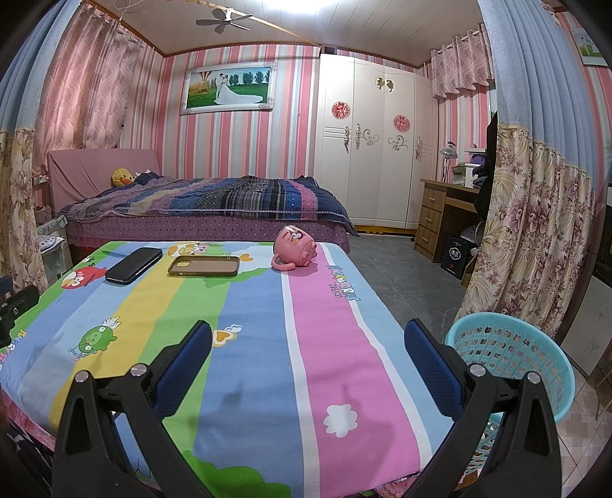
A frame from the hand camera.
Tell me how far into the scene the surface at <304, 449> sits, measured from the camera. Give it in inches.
It's 5.9 inches away.
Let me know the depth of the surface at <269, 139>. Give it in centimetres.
Roughly 288.8 centimetres.
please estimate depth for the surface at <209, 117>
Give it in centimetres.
Approximately 267.7 centimetres.
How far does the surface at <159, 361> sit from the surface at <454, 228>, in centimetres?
Looks like 227.8 centimetres.
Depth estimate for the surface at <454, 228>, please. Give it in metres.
1.843 metres.
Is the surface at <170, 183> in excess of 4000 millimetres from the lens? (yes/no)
no
